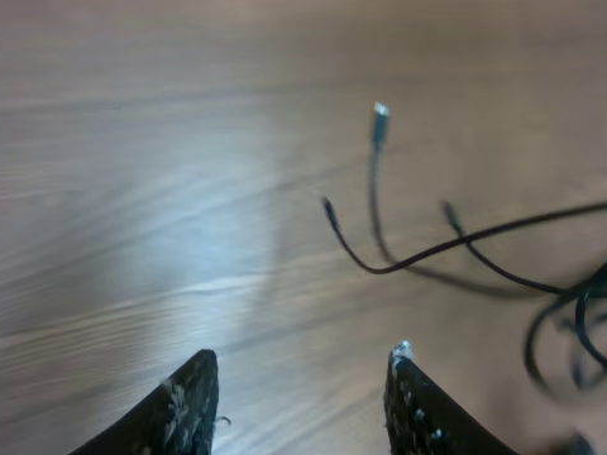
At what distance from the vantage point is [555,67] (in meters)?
0.694

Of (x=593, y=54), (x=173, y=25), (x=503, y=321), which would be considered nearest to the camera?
(x=173, y=25)

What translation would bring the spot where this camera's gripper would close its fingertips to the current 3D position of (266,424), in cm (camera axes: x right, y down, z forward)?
(-4.2, 18.5, 36.1)

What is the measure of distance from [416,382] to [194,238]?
1.307ft

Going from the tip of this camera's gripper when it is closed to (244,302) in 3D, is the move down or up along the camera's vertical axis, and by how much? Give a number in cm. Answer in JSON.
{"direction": "down", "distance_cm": 5.1}

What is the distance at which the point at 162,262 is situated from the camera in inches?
17.10

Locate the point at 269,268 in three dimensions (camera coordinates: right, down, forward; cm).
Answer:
(-3.9, 4.7, 47.6)

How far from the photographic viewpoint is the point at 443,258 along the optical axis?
1.859 feet

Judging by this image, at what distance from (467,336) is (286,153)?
0.354m

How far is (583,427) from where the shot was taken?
633mm

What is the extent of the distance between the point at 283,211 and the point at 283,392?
0.682 ft

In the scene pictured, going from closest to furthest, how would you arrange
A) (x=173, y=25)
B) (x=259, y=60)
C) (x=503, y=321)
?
(x=173, y=25)
(x=259, y=60)
(x=503, y=321)

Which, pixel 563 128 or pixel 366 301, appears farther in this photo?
pixel 563 128

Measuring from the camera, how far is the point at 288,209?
492 mm

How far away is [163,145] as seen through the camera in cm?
44.7

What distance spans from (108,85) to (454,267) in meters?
0.486

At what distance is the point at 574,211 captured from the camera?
67.4 cm

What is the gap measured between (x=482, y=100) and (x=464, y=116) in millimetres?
48

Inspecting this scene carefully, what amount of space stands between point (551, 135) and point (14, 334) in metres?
0.782

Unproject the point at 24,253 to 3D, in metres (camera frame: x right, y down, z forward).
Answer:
(-0.266, 0.025, 0.391)

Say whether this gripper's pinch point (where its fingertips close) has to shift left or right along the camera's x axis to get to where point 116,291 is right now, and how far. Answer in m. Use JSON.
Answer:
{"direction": "left", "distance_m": 0.189}

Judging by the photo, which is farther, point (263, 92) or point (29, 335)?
point (263, 92)

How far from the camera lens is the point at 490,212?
23.85 inches

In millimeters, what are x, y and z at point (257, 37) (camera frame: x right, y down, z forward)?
(-56, -232, 500)

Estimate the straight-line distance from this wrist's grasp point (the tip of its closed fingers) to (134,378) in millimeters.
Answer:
380

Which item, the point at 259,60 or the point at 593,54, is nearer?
the point at 259,60

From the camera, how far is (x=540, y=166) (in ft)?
2.149
